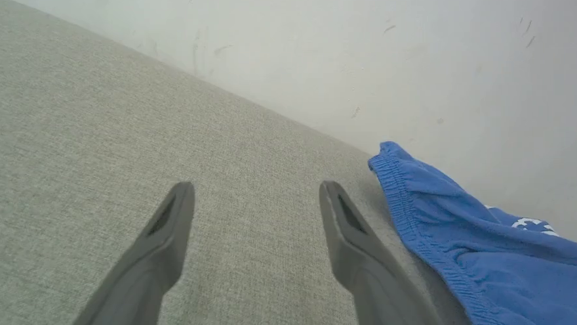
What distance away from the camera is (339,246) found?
0.270 ft

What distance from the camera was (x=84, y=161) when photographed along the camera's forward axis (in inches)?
7.05

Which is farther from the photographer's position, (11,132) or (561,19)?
(561,19)

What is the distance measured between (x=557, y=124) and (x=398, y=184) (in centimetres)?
41.8

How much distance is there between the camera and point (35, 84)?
21.2cm

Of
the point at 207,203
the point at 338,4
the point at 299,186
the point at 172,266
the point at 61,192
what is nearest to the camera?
the point at 172,266

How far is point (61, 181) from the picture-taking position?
16.3 cm

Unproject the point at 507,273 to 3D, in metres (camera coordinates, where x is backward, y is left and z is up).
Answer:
(-0.221, -0.142, -0.072)

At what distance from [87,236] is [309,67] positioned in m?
0.384

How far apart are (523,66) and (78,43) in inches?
21.78

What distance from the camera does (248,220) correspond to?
200mm

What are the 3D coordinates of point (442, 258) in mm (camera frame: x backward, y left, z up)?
(-233, -106, -66)

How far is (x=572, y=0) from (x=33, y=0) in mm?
720

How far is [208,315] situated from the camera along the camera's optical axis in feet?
0.486

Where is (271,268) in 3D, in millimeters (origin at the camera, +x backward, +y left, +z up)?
(-182, 10, -58)

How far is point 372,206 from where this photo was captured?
28.1 cm

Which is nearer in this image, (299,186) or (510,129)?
(299,186)

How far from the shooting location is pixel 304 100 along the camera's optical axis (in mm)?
499

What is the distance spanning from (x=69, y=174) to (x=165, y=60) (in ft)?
1.133

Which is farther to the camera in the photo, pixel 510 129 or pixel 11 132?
pixel 510 129

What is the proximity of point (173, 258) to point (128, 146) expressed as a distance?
0.148 m

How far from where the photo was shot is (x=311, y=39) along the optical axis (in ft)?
1.456

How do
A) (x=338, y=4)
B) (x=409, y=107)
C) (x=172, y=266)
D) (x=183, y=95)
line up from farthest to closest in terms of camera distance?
1. (x=409, y=107)
2. (x=338, y=4)
3. (x=183, y=95)
4. (x=172, y=266)
